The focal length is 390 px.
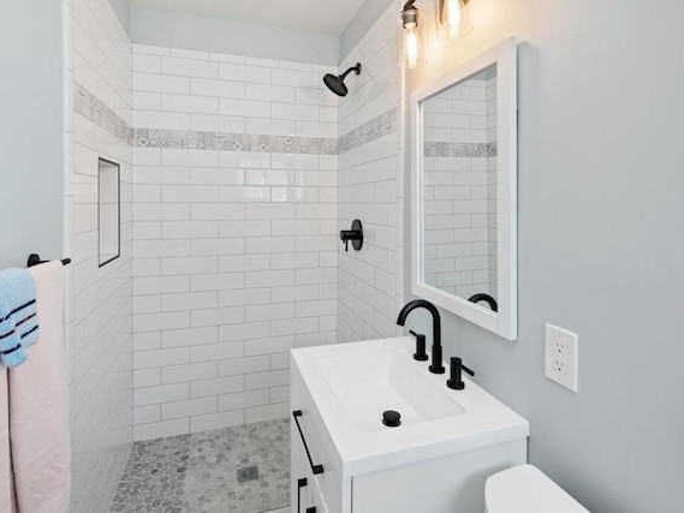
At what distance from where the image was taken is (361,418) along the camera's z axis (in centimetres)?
129

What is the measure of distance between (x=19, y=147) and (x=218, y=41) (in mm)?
1705

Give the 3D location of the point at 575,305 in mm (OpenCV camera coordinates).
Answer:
(546, 115, 910)

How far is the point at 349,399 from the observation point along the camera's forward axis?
1387 millimetres

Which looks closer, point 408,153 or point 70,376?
point 70,376

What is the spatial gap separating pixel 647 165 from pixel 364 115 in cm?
162

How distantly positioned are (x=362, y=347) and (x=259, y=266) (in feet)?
4.04

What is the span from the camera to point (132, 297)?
2.33 m

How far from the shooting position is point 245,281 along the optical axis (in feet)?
8.35

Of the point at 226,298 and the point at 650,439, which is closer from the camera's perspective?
the point at 650,439

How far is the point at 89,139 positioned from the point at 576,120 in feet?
5.67

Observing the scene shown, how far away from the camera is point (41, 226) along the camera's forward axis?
1200 mm

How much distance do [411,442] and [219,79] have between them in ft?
7.68

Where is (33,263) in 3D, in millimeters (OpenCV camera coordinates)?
(-883, 21, 1099)

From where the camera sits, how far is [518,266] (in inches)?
42.6

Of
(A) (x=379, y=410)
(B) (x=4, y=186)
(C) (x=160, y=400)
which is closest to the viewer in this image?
(B) (x=4, y=186)

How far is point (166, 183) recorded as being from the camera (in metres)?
2.35

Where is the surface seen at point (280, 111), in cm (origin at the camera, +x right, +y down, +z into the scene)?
(-40, -96, 254)

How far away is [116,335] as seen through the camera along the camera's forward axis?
201 cm

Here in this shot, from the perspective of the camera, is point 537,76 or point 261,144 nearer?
point 537,76

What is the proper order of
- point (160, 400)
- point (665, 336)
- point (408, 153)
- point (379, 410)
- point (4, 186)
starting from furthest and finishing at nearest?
1. point (160, 400)
2. point (408, 153)
3. point (379, 410)
4. point (4, 186)
5. point (665, 336)

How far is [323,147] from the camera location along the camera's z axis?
2.64 meters

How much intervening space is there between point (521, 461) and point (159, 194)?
2256 mm
